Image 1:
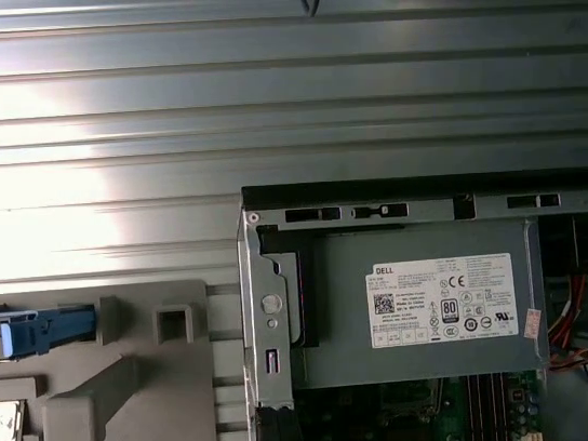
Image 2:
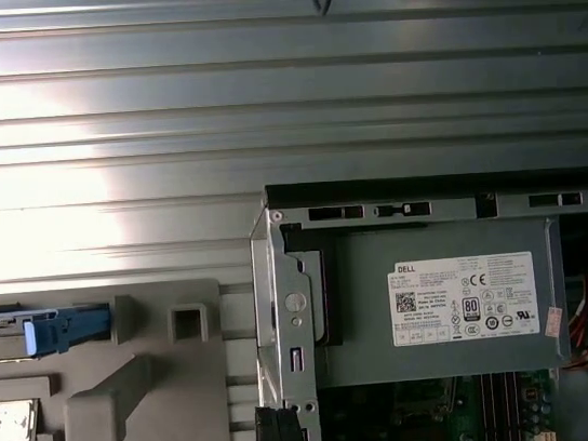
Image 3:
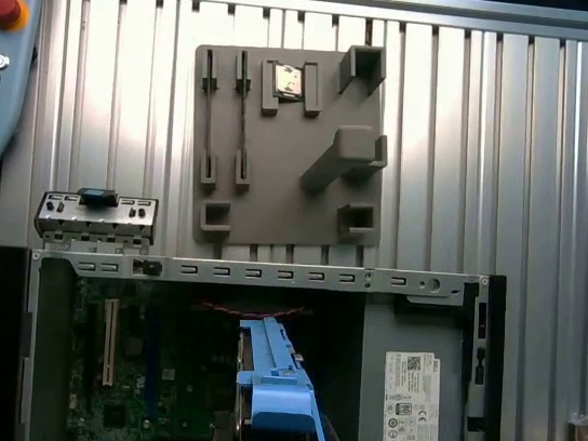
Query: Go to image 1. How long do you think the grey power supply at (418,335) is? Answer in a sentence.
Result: It comes to about 11.9 cm.
